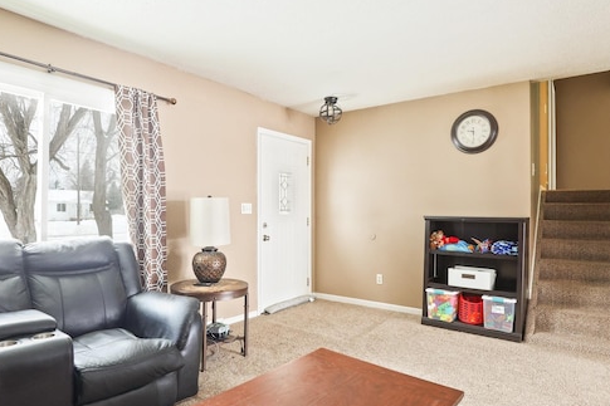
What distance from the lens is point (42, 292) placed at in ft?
7.57

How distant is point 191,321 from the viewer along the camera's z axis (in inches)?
95.1

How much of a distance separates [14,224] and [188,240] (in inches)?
53.6

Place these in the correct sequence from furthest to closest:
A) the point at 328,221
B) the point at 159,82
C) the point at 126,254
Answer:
the point at 328,221 > the point at 159,82 > the point at 126,254

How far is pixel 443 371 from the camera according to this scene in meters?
2.93

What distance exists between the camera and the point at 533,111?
4.16m

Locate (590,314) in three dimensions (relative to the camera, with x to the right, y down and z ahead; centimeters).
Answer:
(246, 97, 351)

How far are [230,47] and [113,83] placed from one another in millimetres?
952

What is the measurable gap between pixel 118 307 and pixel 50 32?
1.97 metres

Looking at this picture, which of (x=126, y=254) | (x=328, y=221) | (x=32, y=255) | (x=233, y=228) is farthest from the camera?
(x=328, y=221)

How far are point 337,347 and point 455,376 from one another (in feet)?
3.22

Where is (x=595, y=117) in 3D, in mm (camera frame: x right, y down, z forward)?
(4286, -1261, 6066)

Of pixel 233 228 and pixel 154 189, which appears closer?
pixel 154 189

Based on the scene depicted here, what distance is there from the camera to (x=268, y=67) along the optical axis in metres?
3.52

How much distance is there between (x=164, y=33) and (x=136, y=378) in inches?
90.4

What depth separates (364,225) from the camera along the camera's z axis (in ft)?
16.2

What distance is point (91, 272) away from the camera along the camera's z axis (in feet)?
8.50

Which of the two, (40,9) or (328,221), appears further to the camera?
(328,221)

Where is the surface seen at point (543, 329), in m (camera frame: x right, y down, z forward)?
(2.16, 1.15, 3.66)

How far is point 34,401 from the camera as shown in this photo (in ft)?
5.59

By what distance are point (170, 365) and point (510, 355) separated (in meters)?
2.70

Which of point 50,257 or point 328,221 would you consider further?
point 328,221

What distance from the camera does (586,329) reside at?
348cm
